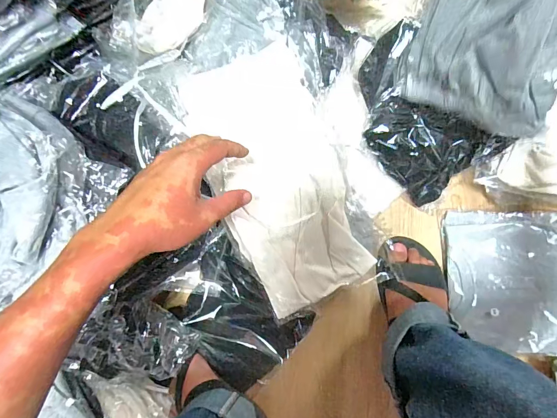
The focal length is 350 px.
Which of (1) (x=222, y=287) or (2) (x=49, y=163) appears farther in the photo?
(1) (x=222, y=287)

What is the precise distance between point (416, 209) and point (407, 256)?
0.287ft

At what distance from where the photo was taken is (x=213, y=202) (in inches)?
12.93

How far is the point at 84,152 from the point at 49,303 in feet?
0.681

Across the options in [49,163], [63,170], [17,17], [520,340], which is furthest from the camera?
[520,340]

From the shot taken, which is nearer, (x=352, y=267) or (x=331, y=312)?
(x=352, y=267)

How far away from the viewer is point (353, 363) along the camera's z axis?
61.1cm

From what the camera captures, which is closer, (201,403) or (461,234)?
(201,403)

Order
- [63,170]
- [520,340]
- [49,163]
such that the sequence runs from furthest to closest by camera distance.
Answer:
1. [520,340]
2. [63,170]
3. [49,163]

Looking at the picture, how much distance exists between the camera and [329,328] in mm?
617

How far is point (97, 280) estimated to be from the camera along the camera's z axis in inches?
10.45

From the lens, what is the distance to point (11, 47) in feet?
1.606

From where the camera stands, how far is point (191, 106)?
46.1cm

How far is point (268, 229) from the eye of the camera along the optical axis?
518 mm

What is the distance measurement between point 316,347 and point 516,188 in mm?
415

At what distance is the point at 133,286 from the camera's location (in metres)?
0.483

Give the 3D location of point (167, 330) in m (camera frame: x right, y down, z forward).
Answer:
(-0.176, 0.192, 0.551)

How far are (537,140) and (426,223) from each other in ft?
0.664

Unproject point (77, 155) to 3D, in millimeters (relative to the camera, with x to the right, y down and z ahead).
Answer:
(-228, -60, 394)

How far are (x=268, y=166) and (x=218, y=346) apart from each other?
1.111ft

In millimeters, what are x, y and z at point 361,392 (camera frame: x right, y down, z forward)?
(143, 318, 604)

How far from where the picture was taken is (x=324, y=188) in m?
0.499

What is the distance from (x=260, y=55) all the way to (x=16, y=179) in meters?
0.330
